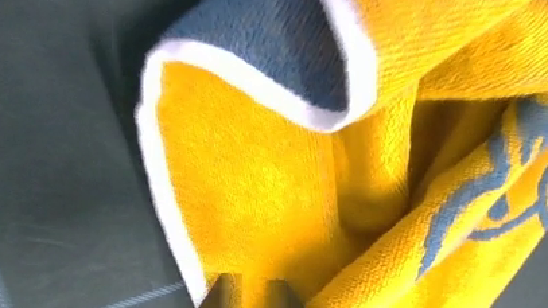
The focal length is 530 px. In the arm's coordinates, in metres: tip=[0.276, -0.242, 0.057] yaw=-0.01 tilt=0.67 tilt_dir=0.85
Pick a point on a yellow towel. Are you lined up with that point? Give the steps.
Yellow towel: at (284, 147)
Spot straight below the gripper: (199, 239)
Gap right in the picture ≈ 0.033 m
Gap up in the picture ≈ 0.029 m
Picture right, in the arm's axes = (cos(yaw), sin(yaw)) = (cos(-0.01), sin(-0.01)) = (1.000, -0.010)
Picture up, in the arm's axes = (-sin(yaw), cos(yaw)) = (0.010, 1.000)
Move = gap right × picture right + gap up × picture up = 0.033 × (1.000, -0.010) + 0.029 × (0.010, 1.000) = (0.033, 0.029) m
Goal = tip + move = (0.276, -0.242) + (0.033, 0.029) = (0.309, -0.213) m
Length of the move = √(0.033² + 0.029²) = 0.044 m
Lined up (within 0.02 m)? 0.044 ≥ 0.02, so no
